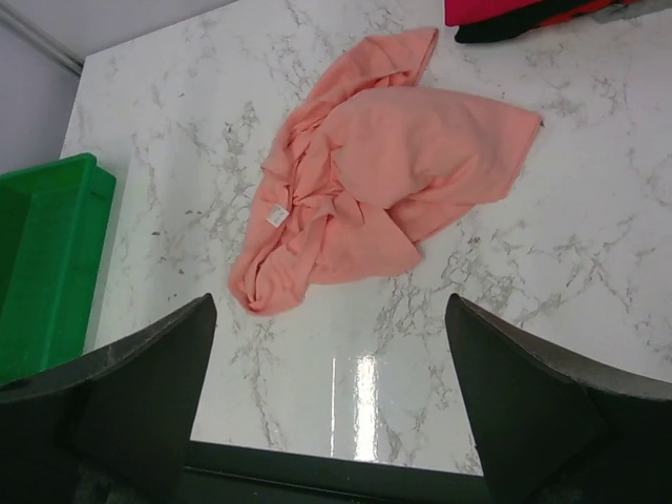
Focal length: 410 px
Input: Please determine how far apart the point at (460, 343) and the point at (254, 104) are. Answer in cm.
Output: 57.3 cm
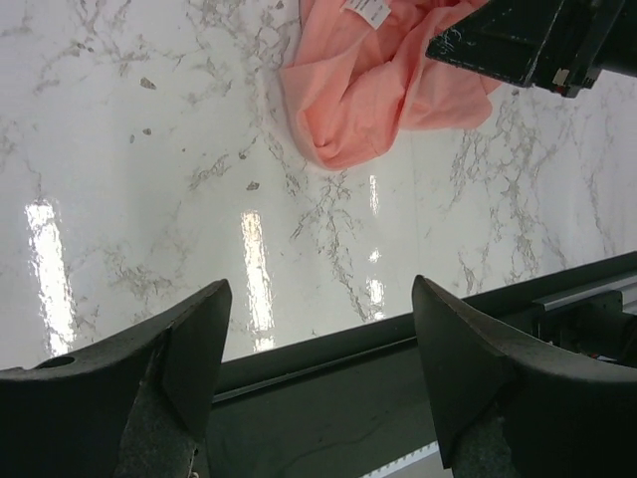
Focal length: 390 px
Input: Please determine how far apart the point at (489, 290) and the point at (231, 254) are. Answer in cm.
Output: 30.7 cm
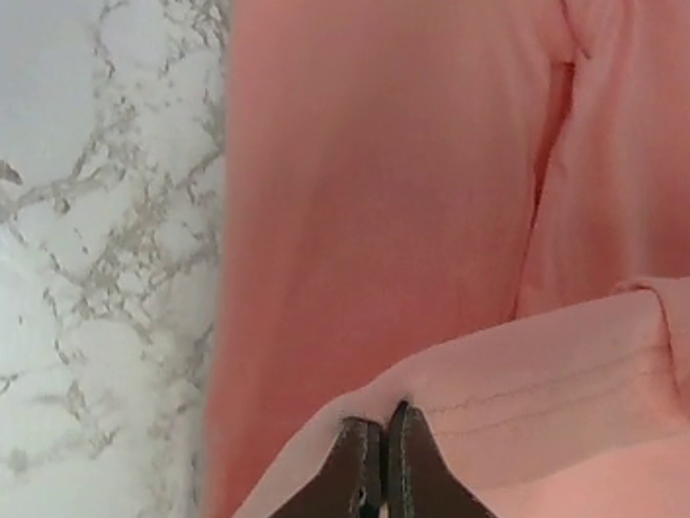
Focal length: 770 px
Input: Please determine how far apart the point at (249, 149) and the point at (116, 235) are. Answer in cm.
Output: 5.3 cm
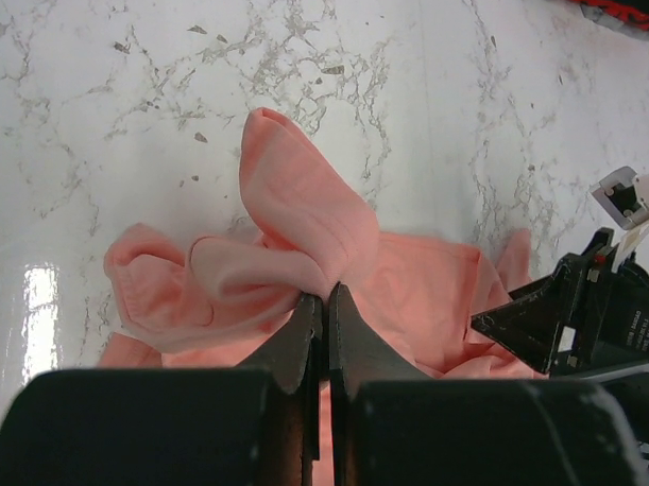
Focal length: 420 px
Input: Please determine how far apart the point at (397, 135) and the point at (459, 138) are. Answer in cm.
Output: 8.5 cm
